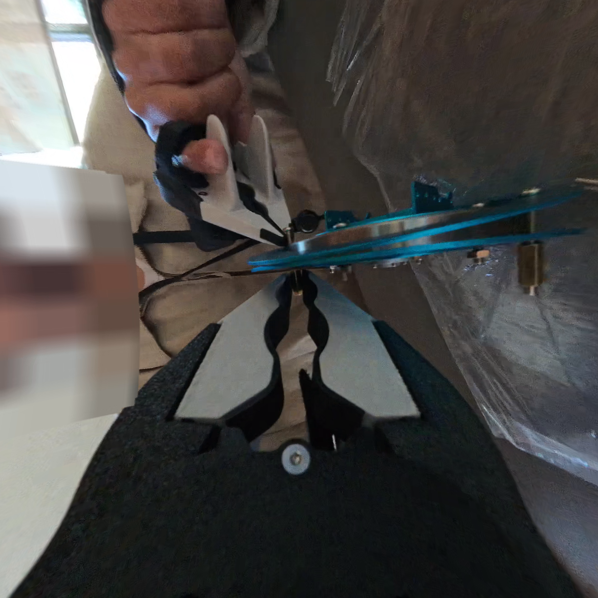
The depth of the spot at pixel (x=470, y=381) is 16.2 cm.
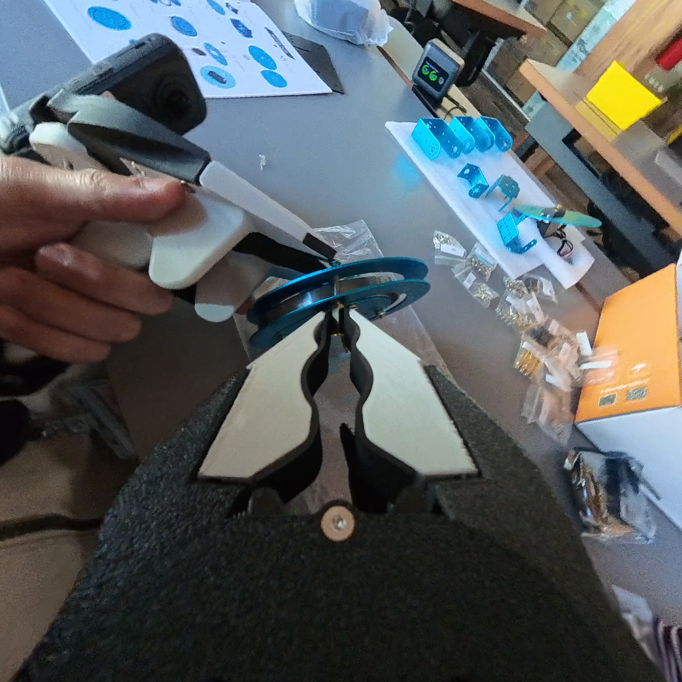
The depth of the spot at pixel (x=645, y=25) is 155.2 cm.
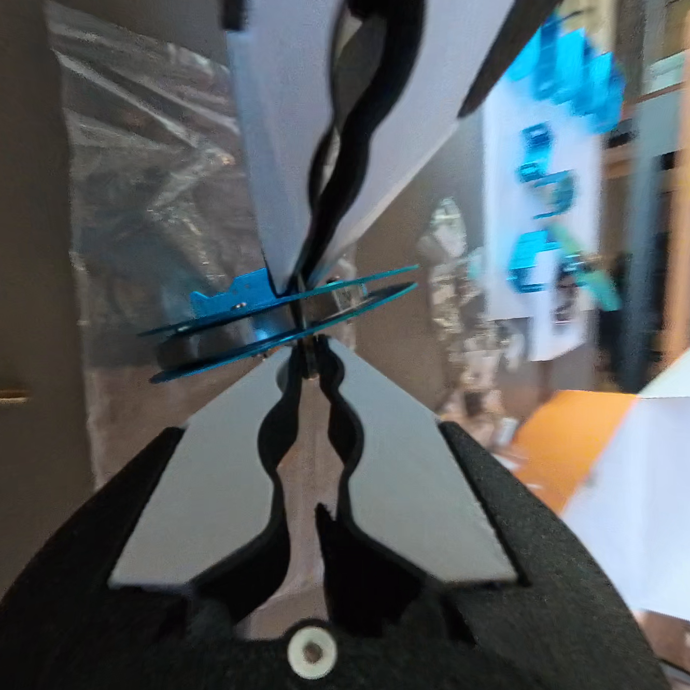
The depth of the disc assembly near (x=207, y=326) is 12.4 cm.
